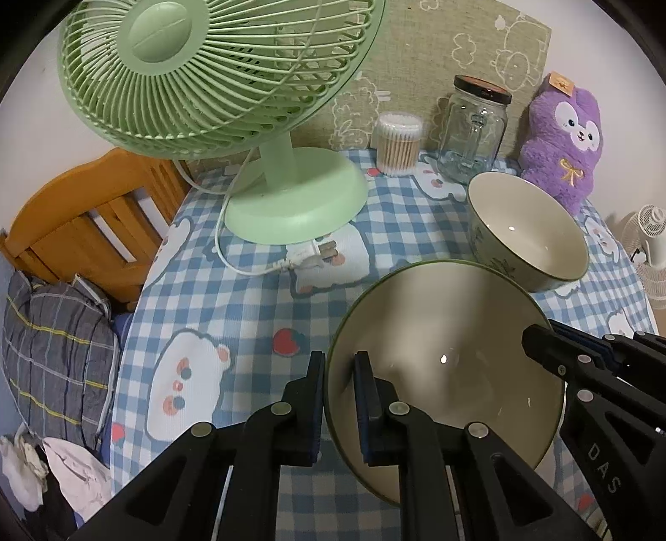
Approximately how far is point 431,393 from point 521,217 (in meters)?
0.193

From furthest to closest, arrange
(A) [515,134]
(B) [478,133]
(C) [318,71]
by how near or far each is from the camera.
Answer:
(A) [515,134] → (B) [478,133] → (C) [318,71]

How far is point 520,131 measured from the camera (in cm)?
29.9

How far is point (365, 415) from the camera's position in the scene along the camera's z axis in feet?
0.240

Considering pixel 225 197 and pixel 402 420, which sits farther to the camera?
pixel 225 197

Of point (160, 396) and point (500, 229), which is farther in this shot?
point (500, 229)

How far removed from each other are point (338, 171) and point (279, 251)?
0.388 feet

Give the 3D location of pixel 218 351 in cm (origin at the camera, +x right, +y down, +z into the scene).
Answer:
(-9.1, 6.3, 18.5)

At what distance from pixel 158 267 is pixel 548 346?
339 millimetres

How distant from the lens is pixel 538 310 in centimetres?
10.8

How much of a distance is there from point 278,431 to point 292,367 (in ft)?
0.371

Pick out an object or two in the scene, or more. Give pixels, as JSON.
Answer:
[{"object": "green desk fan", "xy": [216, 68]}]

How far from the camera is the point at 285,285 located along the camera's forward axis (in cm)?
21.9

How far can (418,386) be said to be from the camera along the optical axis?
136mm

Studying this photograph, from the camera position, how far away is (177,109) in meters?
0.102

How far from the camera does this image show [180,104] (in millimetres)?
103

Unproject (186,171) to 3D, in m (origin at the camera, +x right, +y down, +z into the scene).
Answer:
(-0.231, -0.162, 0.344)

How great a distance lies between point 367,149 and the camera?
0.351m
